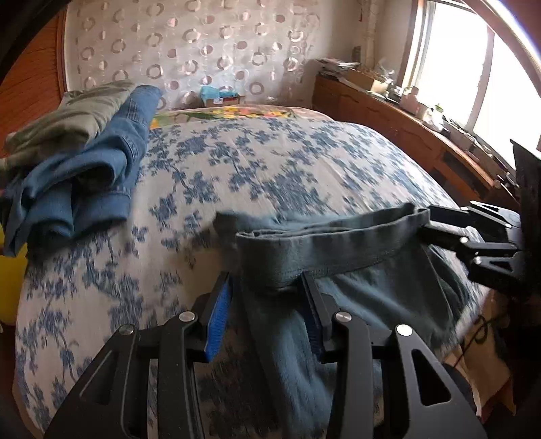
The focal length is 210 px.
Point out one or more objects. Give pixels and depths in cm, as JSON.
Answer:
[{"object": "green garment", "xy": [107, 107], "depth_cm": 13.2}, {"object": "wooden dresser", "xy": [405, 128], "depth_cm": 105.3}, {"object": "bed", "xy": [254, 162], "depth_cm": 25.4}]

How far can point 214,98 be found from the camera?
1471 mm

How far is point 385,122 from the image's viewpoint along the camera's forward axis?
119.5 centimetres

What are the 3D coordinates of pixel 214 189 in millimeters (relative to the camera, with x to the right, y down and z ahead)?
(-53, -41, 212)

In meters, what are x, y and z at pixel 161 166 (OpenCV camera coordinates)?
(-0.131, -0.077, 0.232)

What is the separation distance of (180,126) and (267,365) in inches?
14.65

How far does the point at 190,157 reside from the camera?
0.818ft

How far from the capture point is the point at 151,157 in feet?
0.811

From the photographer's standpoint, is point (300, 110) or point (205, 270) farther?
point (300, 110)

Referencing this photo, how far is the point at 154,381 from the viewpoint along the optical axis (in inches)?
3.51

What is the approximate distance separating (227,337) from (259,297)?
3.4cm

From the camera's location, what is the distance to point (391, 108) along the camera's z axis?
1.103 m

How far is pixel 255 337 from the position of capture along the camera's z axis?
114 mm

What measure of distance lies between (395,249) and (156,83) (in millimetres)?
1979

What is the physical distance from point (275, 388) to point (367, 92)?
1.825 meters

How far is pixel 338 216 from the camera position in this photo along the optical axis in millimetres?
196

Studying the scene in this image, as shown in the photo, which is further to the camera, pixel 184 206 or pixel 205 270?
pixel 184 206

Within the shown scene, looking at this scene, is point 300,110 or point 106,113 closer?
point 106,113
